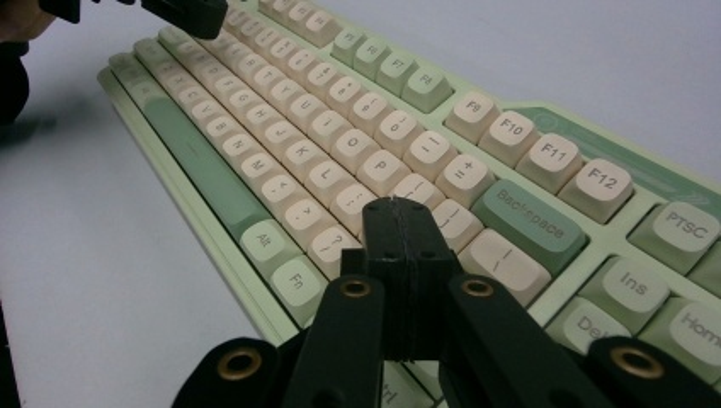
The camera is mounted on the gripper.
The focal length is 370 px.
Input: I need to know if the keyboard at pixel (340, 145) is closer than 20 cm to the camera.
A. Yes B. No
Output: A
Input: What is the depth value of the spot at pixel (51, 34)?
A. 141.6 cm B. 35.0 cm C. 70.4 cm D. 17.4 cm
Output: B
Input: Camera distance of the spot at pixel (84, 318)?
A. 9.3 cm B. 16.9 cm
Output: B
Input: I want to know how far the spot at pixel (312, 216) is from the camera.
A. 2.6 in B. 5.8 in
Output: B
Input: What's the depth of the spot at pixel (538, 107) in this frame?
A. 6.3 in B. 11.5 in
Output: A
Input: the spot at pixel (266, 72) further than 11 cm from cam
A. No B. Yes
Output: B
